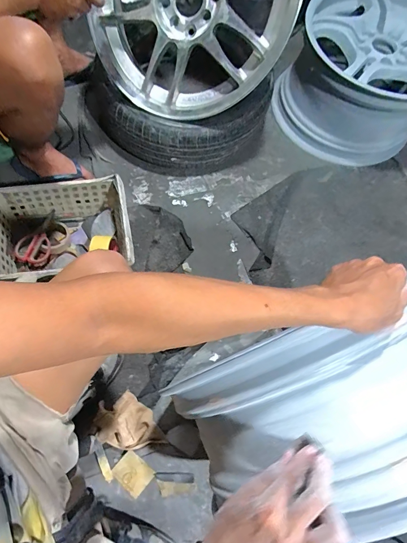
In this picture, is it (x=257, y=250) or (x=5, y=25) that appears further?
(x=257, y=250)

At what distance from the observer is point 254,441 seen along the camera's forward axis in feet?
1.37

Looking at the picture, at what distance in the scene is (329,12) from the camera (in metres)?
1.03

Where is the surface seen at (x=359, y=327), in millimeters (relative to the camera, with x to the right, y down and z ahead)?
(151, 61, 359)

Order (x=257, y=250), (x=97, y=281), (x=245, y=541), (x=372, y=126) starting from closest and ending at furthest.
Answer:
1. (x=97, y=281)
2. (x=245, y=541)
3. (x=257, y=250)
4. (x=372, y=126)

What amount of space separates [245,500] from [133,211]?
0.74 m

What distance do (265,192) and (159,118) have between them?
37.3 centimetres

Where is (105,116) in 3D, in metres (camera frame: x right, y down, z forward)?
(-0.298, -0.442, 0.926)

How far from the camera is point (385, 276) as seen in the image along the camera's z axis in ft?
1.23

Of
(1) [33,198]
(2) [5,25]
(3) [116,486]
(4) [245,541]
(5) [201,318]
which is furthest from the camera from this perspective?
(1) [33,198]

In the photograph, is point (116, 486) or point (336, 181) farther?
point (336, 181)

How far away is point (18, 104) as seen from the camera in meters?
0.55

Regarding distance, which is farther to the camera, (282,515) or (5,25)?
(5,25)

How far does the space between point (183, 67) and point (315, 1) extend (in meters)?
0.46

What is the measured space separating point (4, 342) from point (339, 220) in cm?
98.0

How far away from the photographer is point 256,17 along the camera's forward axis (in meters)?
1.17

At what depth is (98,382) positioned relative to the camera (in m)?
0.67

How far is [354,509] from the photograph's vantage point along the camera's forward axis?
35.6 cm

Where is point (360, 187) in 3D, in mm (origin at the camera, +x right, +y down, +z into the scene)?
(445, -241, 1087)

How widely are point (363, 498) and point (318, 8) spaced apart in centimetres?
116.4

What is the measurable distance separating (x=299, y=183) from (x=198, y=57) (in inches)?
17.62

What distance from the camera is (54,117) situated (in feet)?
2.00

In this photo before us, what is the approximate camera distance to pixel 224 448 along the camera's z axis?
0.45 m
